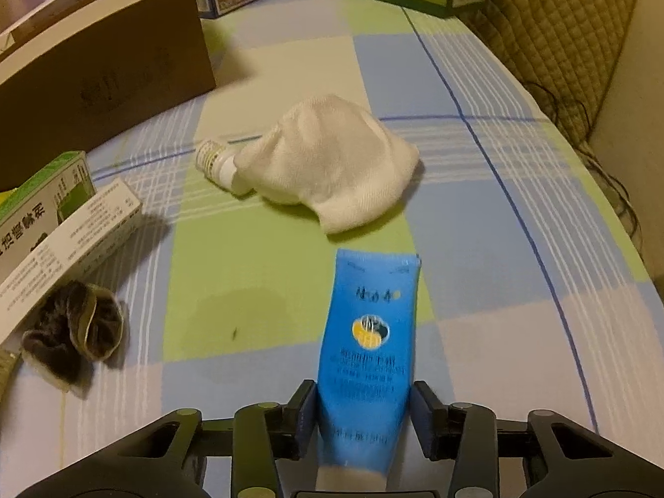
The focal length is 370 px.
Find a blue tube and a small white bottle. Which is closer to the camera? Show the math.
Blue tube: at (368, 335), depth ≈ 15.4 cm
Small white bottle: at (217, 162), depth ≈ 21.5 cm
Compare the depths: 15.4 < 21.5
Answer: blue tube
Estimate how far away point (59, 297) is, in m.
0.158
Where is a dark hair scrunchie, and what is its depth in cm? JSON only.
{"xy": [76, 335], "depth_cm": 15.3}
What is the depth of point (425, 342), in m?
0.187
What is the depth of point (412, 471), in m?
0.150
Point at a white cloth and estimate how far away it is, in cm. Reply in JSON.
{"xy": [331, 172], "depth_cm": 19.5}
